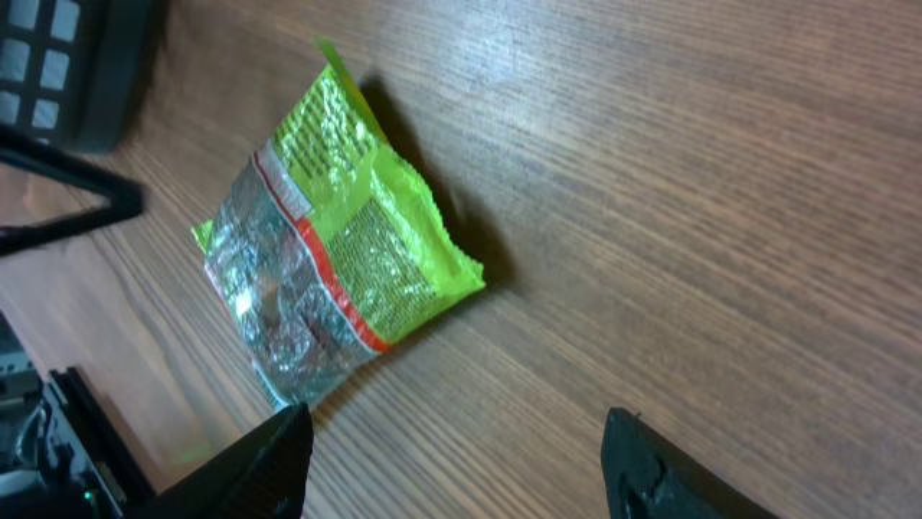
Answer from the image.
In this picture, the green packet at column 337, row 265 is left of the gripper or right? Easy: left.
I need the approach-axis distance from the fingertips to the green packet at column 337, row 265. Roughly 0.131 m.
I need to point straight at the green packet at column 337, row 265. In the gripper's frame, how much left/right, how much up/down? Move the gripper 0.058 m left and 0.026 m down.
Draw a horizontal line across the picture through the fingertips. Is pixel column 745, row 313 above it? Yes.
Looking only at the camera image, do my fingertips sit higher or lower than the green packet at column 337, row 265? In the camera image, the fingertips appear lower than the green packet at column 337, row 265.
